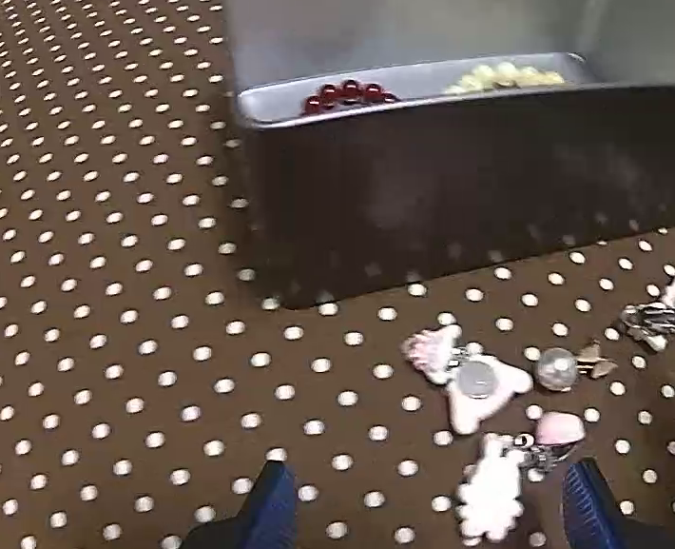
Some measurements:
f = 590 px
Query: What distance separates the surface at (181, 37) from the camera?
A: 239 mm
B: 113 mm
C: 505 mm
Result: A
Query: What distance separates the surface at (218, 124) from the camera?
A: 98 mm
B: 47 mm
C: 207 mm
D: 437 mm
Result: C
Query: What distance separates the surface at (4, 78) from the camera?
A: 233 mm
B: 165 mm
Result: A
Query: What distance separates the surface at (438, 184) from the camera?
A: 66 mm
B: 133 mm
Result: B
Query: What distance separates the surface at (326, 291) from the camera?
A: 108 mm
B: 161 mm
Result: B
Query: What distance separates the surface at (200, 198) from the camera?
A: 188 mm
B: 54 mm
C: 101 mm
D: 351 mm
Result: A
Query: How far does the camera sit from the surface at (285, 410)?
A: 237 mm
B: 588 mm
C: 373 mm
D: 150 mm
Result: D
